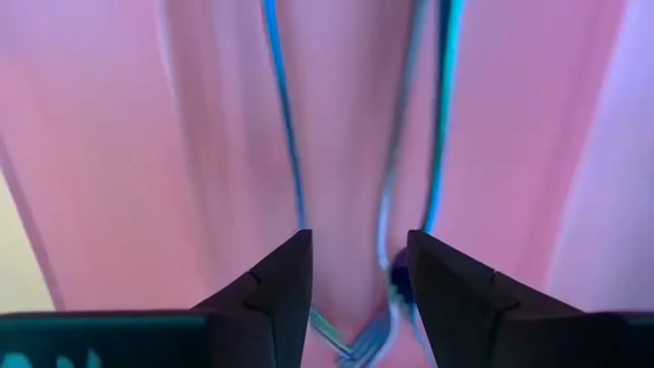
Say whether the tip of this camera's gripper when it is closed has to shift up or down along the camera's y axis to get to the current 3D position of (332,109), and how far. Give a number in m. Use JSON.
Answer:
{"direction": "up", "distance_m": 0.047}

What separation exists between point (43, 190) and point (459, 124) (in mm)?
157

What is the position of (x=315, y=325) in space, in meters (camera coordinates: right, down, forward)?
(-0.007, 0.066, 0.157)

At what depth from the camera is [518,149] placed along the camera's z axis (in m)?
0.138

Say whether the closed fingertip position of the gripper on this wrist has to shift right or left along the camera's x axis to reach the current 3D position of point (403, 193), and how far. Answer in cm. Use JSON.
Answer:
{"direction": "right", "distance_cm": 2.0}

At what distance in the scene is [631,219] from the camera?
0.158m

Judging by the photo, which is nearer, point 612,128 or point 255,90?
point 255,90

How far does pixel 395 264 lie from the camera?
15.0cm

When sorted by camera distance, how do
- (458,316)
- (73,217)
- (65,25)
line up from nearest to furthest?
(458,316), (65,25), (73,217)

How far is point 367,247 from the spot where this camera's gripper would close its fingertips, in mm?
36

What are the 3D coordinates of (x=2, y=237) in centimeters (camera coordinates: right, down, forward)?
(-12.3, 1.9, 12.3)

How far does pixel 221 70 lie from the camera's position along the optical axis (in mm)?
113

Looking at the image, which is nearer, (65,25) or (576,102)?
(65,25)

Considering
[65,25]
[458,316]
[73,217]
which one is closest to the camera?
[458,316]

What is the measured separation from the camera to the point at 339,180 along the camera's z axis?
0.432 ft

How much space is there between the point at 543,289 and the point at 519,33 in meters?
0.125

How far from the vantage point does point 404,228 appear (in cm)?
14.3

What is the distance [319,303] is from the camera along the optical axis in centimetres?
15.2

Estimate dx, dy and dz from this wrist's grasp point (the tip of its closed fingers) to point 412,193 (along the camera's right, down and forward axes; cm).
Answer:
(2.4, -1.6, 2.8)

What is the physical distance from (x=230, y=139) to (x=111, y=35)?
0.159 ft

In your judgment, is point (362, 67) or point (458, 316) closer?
point (458, 316)

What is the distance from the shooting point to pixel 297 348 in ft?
0.265

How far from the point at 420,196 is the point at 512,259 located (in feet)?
0.203

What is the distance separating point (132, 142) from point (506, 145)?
0.145m

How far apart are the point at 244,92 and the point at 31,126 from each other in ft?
0.237

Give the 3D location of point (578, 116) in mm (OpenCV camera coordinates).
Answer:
(103, -30, 136)

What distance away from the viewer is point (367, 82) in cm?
12.0
